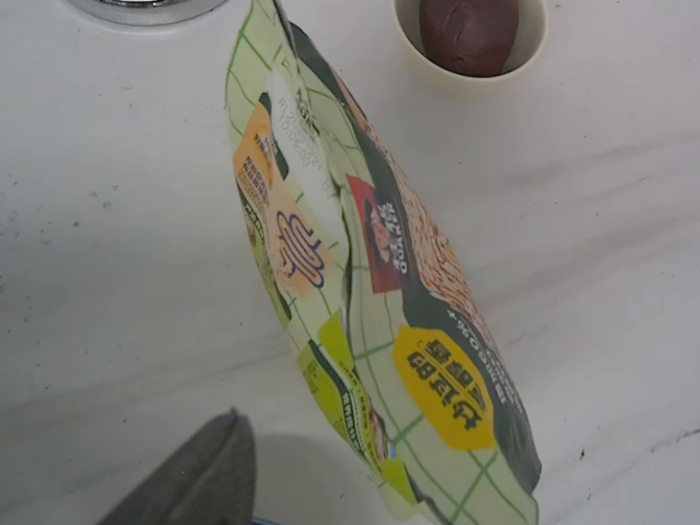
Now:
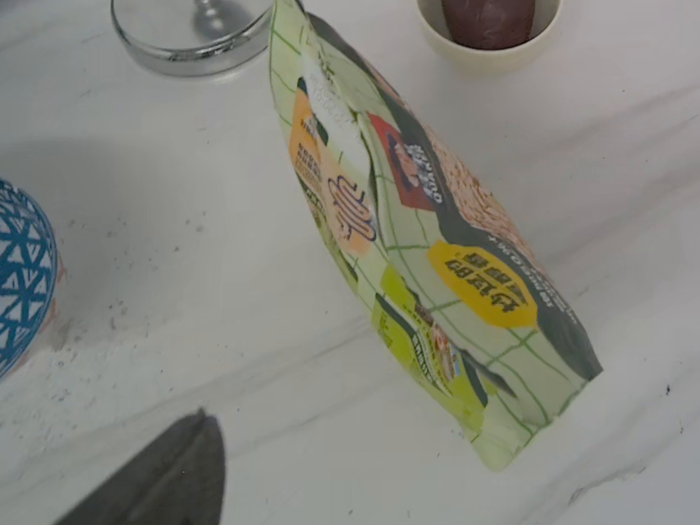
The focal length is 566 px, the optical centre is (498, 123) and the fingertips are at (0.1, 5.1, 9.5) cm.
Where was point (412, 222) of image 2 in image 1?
[380, 313]
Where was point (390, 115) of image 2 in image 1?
[366, 167]
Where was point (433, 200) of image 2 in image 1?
[400, 273]
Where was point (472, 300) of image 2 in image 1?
[434, 413]
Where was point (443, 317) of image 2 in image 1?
[407, 447]
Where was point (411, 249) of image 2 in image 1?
[378, 351]
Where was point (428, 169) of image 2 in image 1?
[397, 234]
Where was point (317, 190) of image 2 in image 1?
[259, 210]
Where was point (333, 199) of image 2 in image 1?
[279, 231]
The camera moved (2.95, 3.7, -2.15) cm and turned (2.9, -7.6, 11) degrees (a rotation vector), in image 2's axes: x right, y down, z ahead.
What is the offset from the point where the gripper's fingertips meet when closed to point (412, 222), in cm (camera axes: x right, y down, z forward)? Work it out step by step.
In image 1: (380, 313)
Lens distortion: small
With the camera's turn undone = (380, 313) rotated by (-2.9, 7.6, -11) degrees = (496, 354)
Parallax in y = 354 − 222 = 132 px
Pixels from centre = 354 − 123 = 231 px
Depth = (focal length × move down − pixels from centre × move ahead) ÷ parallax = (566 × 3.7 − 231 × (-2.15)) ÷ 132 = (2094.2 − (-496.65)) ÷ 132 = 2590.85 ÷ 132 = 19.6 cm
Right of the camera ≈ -3.0 cm
Down from the camera ≈ 3.2 cm
From the fingertips = (right, down, depth) − fingertips = (-3.0, 3.2, 19.6) − (0.1, 5.1, 9.5) = (-3.1, -1.9, 10.1) cm
Would closing now pinch that exact spot? no
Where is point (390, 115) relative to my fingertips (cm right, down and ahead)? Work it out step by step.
In image 1: (366, 167)
Lens distortion: small
With the camera's turn undone = (366, 167) rotated by (-2.9, 7.6, -11) degrees = (456, 212)
Parallax in y = 212 − 115 = 97 px
Pixels from centre = 212 − 123 = 89 px
Depth = (focal length × move down − pixels from centre × move ahead) ÷ parallax = (566 × 3.7 − 89 × (-2.15)) ÷ 97 = (2094.2 − (-191.35)) ÷ 97 = 2285.55 ÷ 97 = 23.6 cm
Right of the camera = (x − centre x) × depth ÷ focal length = (390 − 498) × 23.6 ÷ 566 = -4.5 cm
Down from the camera = (y − centre y) × depth ÷ focal length = (115 − 123) × 23.6 ÷ 566 = -0.3 cm
From the fingertips = (right, down, depth) − fingertips = (-4.5, -0.3, 23.6) − (0.1, 5.1, 9.5) = (-4.6, -5.4, 14.1) cm
Would closing now pinch that exact spot? no
